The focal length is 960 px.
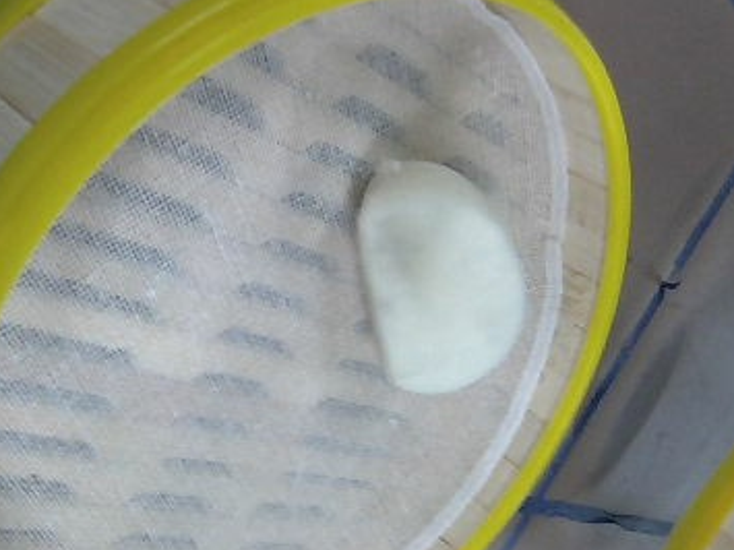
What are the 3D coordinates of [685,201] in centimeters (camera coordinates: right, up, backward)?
(12.4, 2.9, -39.4)

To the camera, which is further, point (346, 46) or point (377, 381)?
point (377, 381)

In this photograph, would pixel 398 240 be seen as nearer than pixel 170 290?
No

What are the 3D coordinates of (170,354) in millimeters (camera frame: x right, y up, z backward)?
(-49, -20, -234)

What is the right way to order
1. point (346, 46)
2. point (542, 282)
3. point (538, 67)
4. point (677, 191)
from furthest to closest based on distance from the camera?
point (677, 191) > point (542, 282) > point (538, 67) > point (346, 46)

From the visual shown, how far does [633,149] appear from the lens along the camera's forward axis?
35.9cm

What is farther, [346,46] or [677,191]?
[677,191]

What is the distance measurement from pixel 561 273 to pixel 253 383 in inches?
4.21

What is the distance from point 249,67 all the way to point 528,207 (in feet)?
0.345

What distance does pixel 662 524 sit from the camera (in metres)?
0.485

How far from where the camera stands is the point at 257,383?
10.06 inches

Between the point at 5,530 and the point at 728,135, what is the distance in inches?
12.15

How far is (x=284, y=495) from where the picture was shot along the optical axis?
27.6cm

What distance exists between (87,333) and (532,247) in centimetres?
13.8

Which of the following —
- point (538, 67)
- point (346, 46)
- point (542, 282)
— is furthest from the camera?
point (542, 282)

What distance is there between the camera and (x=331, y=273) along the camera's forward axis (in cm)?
25.6

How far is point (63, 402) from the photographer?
22.1 centimetres

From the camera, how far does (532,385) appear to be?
31.9cm

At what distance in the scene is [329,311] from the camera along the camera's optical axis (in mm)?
260

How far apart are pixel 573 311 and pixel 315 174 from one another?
0.114 m

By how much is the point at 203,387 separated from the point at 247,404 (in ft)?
0.052

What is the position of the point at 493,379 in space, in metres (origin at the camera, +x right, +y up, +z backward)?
(0.039, -0.033, -0.308)

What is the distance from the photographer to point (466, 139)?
0.262m
